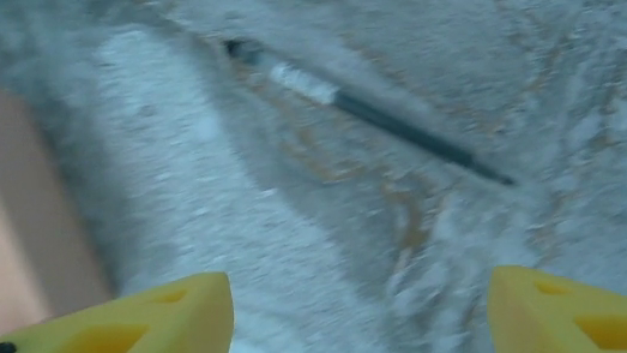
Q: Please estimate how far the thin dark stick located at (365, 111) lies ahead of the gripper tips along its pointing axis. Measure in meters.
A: 0.106 m
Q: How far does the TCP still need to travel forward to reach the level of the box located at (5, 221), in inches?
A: 2.4 in
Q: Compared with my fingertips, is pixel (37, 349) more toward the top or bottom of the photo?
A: bottom
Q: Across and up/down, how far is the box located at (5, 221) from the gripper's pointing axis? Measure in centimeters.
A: left by 12.1 cm and down by 3.0 cm
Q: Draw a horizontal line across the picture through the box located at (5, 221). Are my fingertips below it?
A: yes
